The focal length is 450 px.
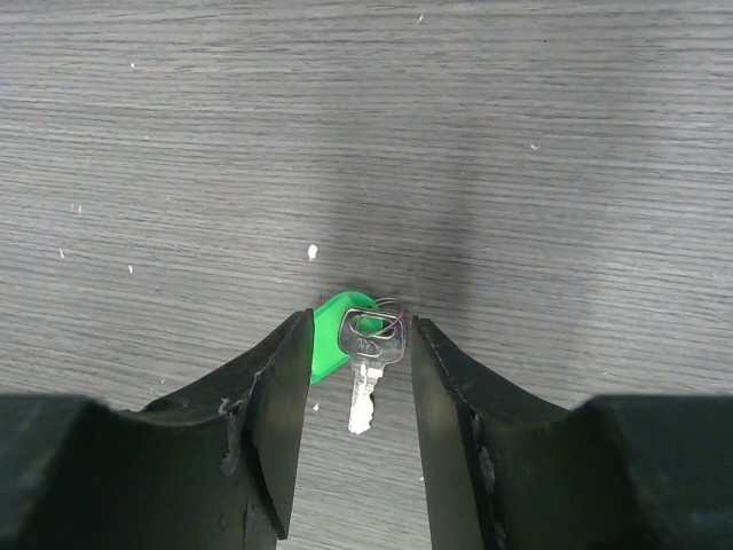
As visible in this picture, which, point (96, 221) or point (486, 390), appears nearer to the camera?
point (486, 390)

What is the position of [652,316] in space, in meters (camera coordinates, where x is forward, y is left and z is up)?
(0.140, -0.089, -0.013)

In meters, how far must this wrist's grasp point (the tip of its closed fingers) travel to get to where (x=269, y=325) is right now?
0.04

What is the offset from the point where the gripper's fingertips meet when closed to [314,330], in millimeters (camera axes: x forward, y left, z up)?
(7, 16, -2)

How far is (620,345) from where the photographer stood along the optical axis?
144mm

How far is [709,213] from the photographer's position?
13.0 cm

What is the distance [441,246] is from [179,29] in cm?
12.0

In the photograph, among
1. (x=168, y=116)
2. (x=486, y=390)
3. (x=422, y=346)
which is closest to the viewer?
(x=486, y=390)

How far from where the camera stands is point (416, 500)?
0.17 meters

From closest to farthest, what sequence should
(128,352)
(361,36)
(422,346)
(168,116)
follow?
(422,346), (361,36), (168,116), (128,352)

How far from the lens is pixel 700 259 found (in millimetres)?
133

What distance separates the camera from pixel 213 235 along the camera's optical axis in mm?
170

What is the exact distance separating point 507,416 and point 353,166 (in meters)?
0.10

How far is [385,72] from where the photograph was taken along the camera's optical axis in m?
0.14

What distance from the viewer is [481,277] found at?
150 mm

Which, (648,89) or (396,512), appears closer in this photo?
(648,89)

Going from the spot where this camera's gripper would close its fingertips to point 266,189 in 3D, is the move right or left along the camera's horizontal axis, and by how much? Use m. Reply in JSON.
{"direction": "left", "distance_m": 0.034}

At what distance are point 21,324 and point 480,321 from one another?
8.03 inches

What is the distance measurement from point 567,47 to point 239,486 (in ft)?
0.46

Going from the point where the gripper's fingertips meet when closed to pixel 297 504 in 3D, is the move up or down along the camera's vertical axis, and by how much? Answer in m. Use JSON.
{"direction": "down", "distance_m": 0.078}

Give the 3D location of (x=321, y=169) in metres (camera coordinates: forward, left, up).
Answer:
(0.155, 0.016, 0.036)

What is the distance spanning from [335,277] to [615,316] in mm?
94

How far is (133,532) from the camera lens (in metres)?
0.04

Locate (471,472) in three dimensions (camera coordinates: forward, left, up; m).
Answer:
(0.064, -0.015, -0.028)

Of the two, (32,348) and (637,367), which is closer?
(637,367)

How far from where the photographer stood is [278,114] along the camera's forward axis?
155mm
